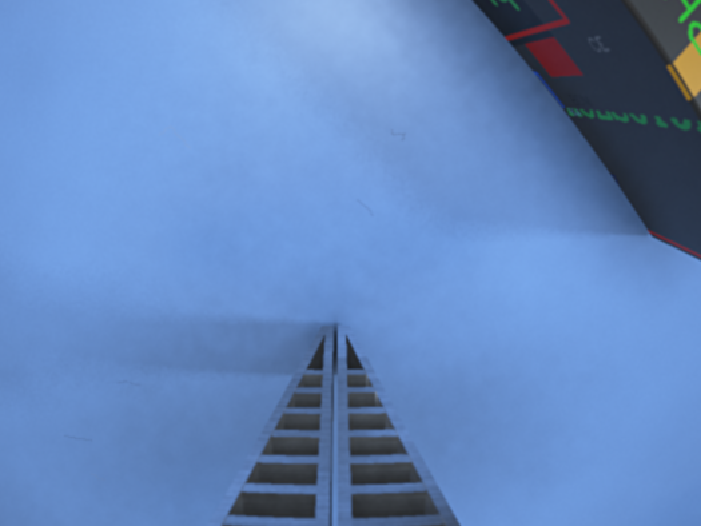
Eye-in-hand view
- Which way and how far, on each of its three axes, should the hand travel to reach the box located at x=697, y=58? Reply in plain English.
- 5.2 cm right, 6.9 cm up and 4.9 cm back, relative to the hand.
